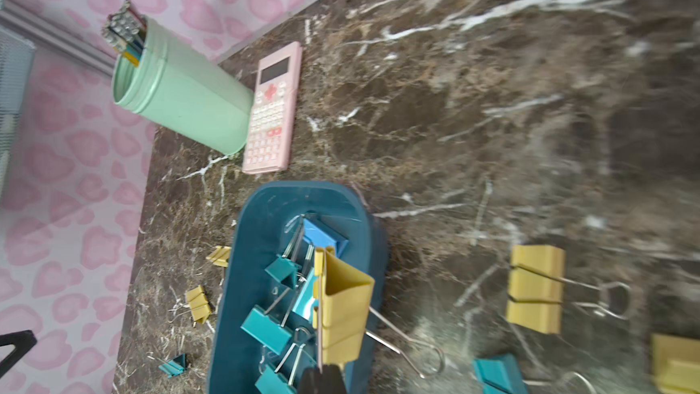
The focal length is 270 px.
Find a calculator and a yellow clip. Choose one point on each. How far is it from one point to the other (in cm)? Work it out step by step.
Calculator: pixel (269, 141), depth ≈ 36.3 cm
Yellow clip: pixel (218, 256), depth ≈ 39.4 cm
Difference in the image plane ≈ 16.7 cm
Depth difference = 39.4 - 36.3 = 3.1 cm
Distance = √(difference in the image plane² + depth difference²) = √(16.7² + 3.1²) = 17.0 cm
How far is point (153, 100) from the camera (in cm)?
32.4
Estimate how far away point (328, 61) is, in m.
0.34
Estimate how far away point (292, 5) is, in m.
0.43
